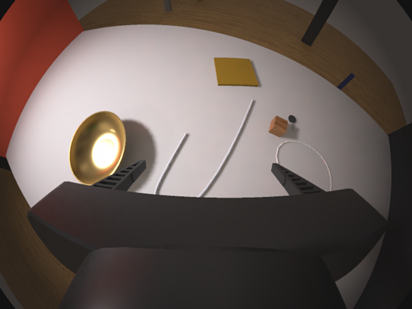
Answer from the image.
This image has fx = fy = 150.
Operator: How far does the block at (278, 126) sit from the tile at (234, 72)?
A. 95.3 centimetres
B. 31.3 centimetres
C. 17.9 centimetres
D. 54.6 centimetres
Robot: C
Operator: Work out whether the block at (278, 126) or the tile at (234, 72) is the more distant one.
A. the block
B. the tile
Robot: B
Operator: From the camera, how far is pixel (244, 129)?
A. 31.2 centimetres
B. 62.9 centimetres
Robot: A
